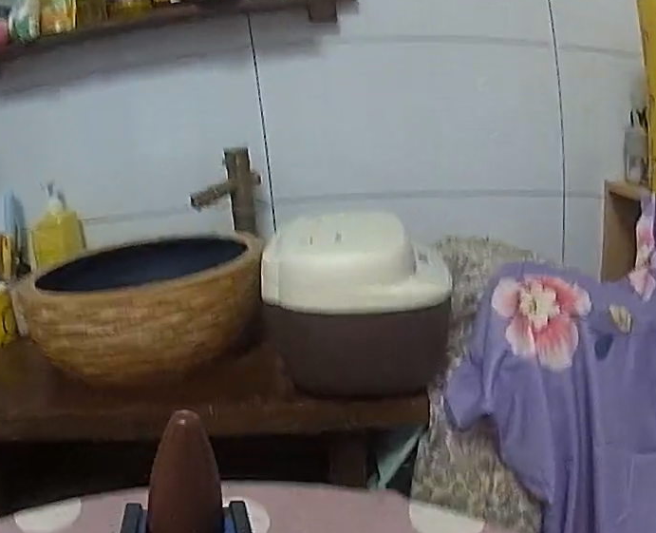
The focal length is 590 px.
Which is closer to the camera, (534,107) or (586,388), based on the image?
(586,388)

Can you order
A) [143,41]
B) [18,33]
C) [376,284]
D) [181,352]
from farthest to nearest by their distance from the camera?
[143,41] → [18,33] → [181,352] → [376,284]

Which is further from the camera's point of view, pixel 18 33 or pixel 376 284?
pixel 18 33

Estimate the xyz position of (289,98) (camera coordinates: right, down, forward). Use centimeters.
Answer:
(-6.1, -31.5, 106.4)

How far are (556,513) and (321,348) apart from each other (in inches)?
14.16

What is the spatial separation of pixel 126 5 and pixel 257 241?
0.483 meters

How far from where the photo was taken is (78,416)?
2.252 feet

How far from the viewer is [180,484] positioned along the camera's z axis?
10.6 cm

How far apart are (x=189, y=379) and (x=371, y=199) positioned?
0.526m

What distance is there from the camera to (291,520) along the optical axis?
18.70 inches

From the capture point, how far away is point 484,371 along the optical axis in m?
0.693

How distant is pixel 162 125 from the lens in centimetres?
105.8

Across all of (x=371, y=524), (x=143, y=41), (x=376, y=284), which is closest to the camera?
(x=371, y=524)

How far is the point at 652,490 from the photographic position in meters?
0.680

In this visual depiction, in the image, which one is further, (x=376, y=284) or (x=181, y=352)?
(x=181, y=352)

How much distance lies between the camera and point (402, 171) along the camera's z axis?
3.638 feet

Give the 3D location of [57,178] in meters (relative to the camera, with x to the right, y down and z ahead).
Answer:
(-0.523, -0.191, 1.064)

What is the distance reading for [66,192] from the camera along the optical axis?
1.072 meters

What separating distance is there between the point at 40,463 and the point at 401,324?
0.691 m

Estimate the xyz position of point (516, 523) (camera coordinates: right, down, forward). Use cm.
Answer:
(25.6, 30.8, 66.7)

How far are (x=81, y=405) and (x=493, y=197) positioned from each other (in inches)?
33.24

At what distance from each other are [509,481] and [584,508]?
0.352 ft

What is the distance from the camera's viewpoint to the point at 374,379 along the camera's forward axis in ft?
2.240
